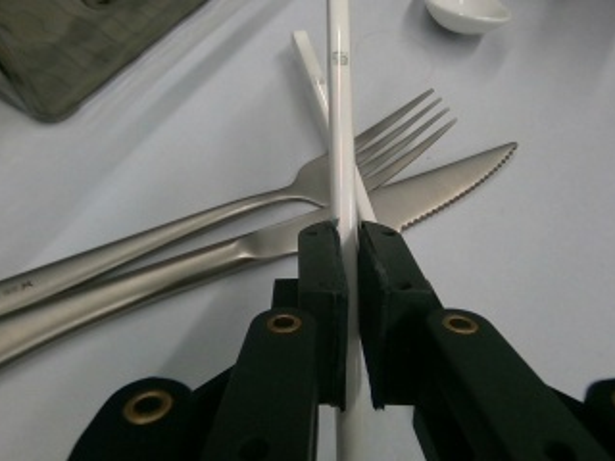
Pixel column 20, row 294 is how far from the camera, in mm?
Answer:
Roughly 128 mm from the viewpoint.
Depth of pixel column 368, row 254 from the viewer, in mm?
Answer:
Around 90 mm.
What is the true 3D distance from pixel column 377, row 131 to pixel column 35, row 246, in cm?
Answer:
Close to 13.6 cm.
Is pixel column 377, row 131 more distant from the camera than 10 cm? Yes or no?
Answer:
Yes
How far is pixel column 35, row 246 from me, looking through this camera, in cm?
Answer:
The depth is 13.9 cm.
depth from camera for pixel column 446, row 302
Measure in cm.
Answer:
Approximately 14.6 cm.
